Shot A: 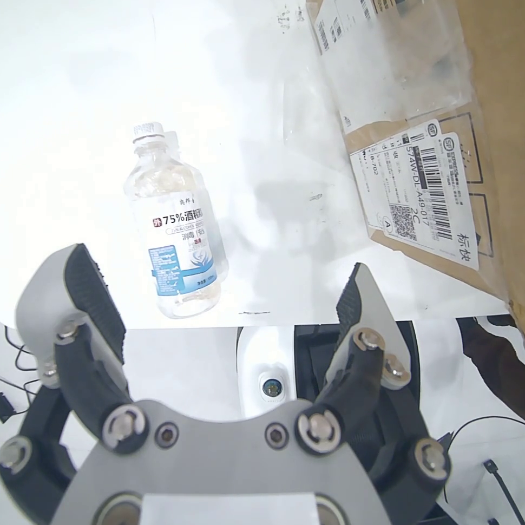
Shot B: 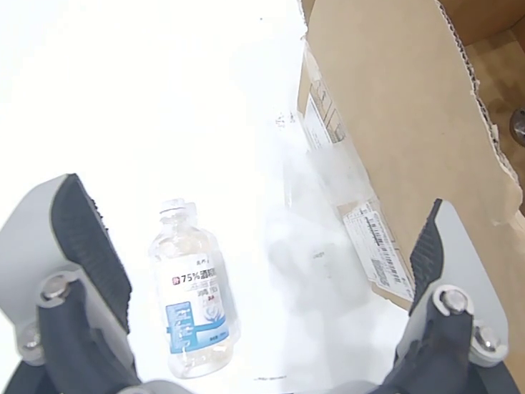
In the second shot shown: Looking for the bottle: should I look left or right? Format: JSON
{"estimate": "left"}
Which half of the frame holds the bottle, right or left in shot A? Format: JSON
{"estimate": "left"}
